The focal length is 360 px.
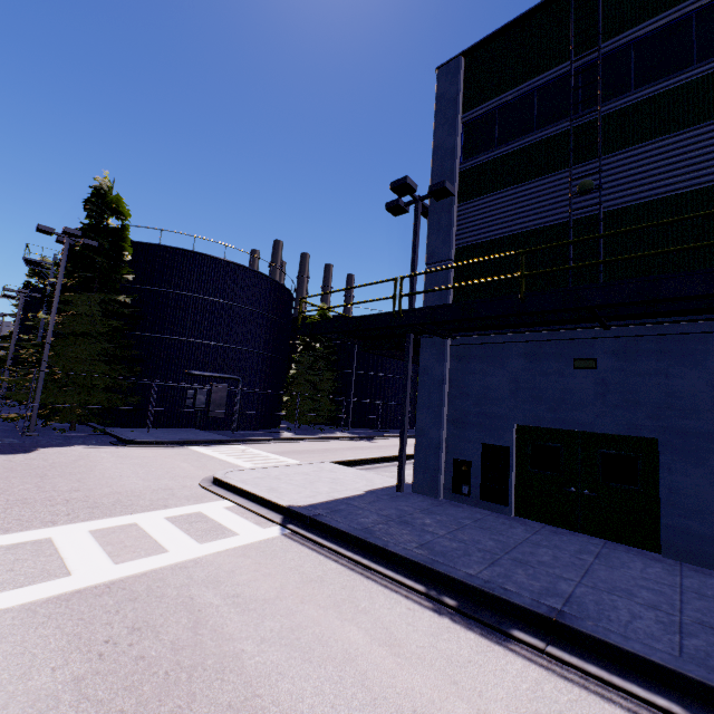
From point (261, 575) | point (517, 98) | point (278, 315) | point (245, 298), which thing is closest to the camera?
point (261, 575)

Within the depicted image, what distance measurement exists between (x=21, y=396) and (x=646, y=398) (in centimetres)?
2439

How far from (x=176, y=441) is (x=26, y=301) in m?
36.5

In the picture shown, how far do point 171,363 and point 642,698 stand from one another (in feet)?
82.9

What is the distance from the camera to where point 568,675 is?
4.13 meters

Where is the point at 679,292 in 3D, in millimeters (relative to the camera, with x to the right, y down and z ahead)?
(4990, -991, 5516)

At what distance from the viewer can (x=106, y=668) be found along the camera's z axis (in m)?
3.69

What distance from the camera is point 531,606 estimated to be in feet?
16.4

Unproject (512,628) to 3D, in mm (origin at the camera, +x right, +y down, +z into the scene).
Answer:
(2103, 3671, 4824)

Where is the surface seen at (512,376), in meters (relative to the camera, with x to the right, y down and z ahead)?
(4.31, 0.54, 9.89)

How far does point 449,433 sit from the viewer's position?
10.9m

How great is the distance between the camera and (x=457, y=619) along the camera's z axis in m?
5.05

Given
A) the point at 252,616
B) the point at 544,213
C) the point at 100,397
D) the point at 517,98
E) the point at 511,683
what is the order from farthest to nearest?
the point at 100,397
the point at 517,98
the point at 544,213
the point at 252,616
the point at 511,683

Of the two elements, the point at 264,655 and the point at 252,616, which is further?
the point at 252,616

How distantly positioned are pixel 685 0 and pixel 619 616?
1329 cm

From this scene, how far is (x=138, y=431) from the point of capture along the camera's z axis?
2045 cm

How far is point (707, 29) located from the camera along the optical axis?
8.25 meters

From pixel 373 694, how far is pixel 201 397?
23.1 metres

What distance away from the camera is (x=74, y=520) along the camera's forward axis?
748 centimetres

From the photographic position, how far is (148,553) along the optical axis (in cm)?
627

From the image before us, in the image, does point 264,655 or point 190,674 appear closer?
point 190,674

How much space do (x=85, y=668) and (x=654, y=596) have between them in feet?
25.5

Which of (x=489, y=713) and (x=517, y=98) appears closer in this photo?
(x=489, y=713)
